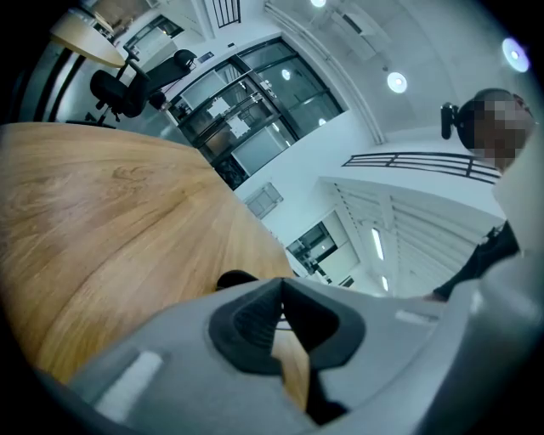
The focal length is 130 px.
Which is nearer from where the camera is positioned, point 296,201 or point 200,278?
point 200,278

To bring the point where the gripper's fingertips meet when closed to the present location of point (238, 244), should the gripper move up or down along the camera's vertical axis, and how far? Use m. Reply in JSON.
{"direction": "down", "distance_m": 0.051}

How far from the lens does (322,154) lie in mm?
3248

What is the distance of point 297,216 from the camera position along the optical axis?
3.69 meters

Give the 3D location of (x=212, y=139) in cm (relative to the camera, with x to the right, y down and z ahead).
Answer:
(-178.2, -208.7, 300.0)

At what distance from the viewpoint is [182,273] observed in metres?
0.19

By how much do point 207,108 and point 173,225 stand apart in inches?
166.73

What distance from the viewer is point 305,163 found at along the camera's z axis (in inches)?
128.80

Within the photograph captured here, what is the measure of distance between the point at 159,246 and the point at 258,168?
3531 mm

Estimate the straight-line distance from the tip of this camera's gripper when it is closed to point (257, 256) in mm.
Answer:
442

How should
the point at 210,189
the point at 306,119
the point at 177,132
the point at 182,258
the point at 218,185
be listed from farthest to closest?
the point at 306,119
the point at 177,132
the point at 218,185
the point at 210,189
the point at 182,258

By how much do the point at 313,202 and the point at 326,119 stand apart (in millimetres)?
2663

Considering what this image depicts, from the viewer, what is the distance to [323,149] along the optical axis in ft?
10.54

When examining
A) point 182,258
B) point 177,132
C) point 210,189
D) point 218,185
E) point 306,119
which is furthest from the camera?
point 306,119

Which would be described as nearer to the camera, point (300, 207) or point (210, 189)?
point (210, 189)

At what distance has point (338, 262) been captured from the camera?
16.160 feet

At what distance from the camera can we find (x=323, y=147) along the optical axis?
10.496 feet

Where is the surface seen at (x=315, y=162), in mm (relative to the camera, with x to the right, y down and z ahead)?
(1036, -1454, 3296)

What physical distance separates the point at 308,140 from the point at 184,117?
3618 mm

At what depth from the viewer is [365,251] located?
168.97 inches

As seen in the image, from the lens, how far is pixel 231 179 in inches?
117.46

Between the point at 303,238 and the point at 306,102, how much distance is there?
445.0 cm

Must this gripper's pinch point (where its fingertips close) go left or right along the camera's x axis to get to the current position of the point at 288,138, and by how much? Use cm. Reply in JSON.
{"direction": "right", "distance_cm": 29.2}

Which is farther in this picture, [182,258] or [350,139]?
[350,139]

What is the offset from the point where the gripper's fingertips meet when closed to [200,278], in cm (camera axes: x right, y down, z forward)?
(-16.4, 7.3, 11.0)

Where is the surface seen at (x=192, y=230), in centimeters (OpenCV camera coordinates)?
(-21.5, 3.8, 28.8)

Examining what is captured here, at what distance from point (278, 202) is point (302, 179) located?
90.3 centimetres
